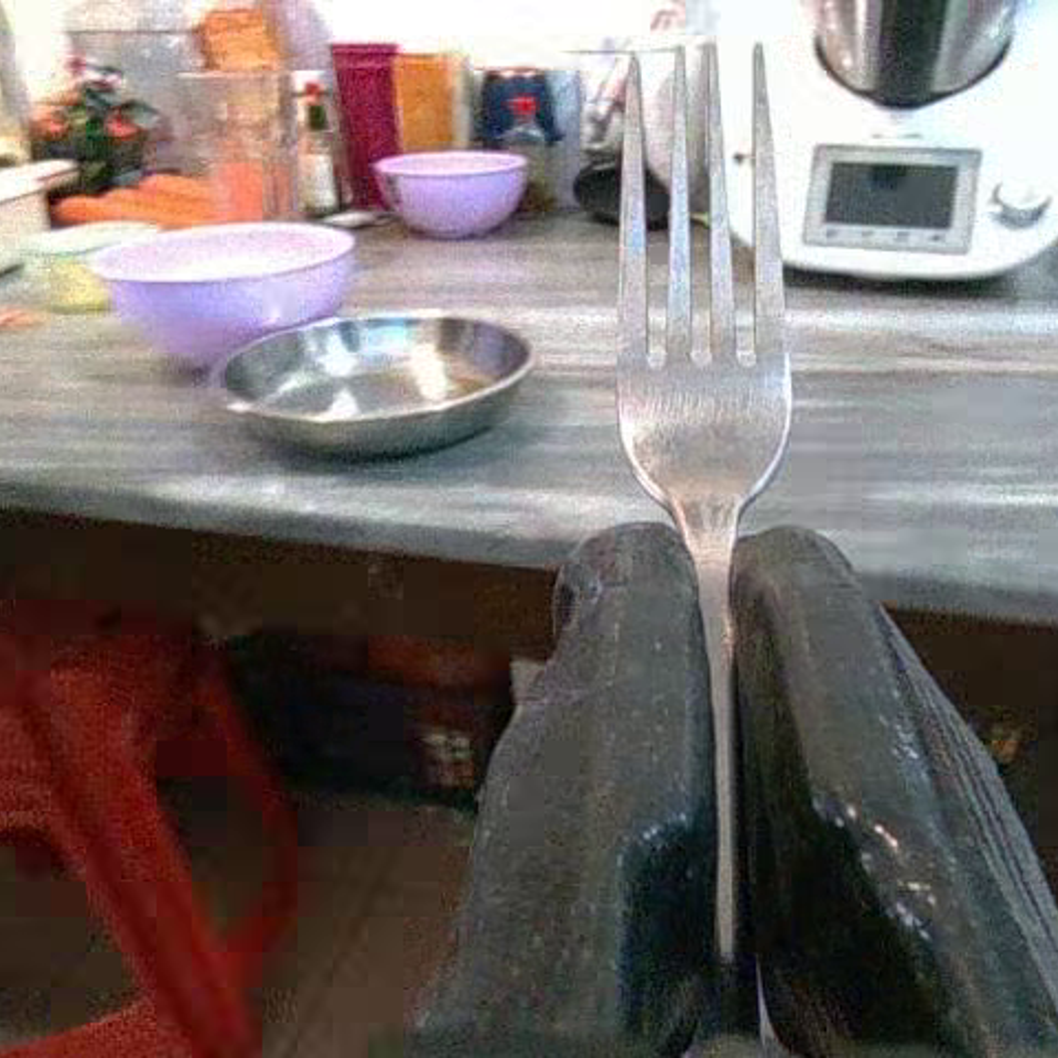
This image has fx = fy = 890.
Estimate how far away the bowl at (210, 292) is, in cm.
46.8
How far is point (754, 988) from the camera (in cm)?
7.0
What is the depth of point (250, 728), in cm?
94.4
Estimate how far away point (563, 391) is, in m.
0.471
